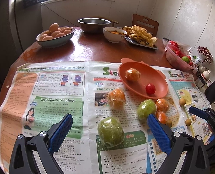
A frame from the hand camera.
Estimate the depth separation of pixel (156,77) relative to pixel (112,111). Tell me briefly.
3.0 inches behind.
distance camera the newspaper-covered round wooden desk near (52,50)
Tell me briefly.
Looks like 12.2 inches.
Is it pixel (174,76) or pixel (82,26) that's closer to the camera? Answer in a sentence.
Pixel (174,76) is nearer the lens.
What's the camera's distance to pixel (140,90)? Tell me briefly.
9.5 inches, roughly.
